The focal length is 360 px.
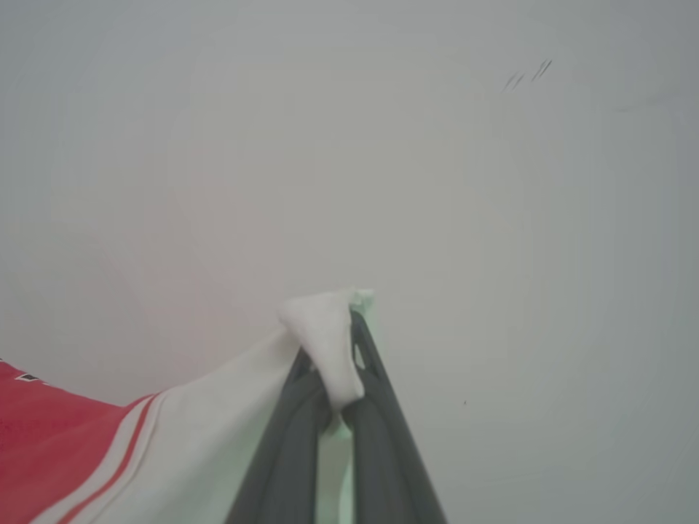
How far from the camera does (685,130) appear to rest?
0.976 ft

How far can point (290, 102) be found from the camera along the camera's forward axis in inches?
11.71

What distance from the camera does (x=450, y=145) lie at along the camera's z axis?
0.926 feet

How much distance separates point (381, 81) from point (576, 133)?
154 millimetres

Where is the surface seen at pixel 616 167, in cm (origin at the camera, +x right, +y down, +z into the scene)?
(22.1, -7.8, 30.6)

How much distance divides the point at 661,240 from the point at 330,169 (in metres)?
0.28

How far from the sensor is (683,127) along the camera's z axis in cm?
29.7

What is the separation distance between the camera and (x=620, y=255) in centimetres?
31.1

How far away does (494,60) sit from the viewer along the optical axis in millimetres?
281

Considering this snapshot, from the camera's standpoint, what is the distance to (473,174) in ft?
0.96

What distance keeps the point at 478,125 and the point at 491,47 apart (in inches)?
2.47

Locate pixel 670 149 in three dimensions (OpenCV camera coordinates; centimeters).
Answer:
(26.1, -9.2, 30.0)

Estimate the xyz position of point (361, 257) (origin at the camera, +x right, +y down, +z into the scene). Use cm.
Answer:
(1.1, -0.4, 33.7)

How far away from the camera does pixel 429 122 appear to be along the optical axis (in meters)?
0.28

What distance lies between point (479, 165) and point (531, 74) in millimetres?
80

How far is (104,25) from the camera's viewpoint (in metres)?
0.35

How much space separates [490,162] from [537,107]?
53mm

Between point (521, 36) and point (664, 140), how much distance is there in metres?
0.14
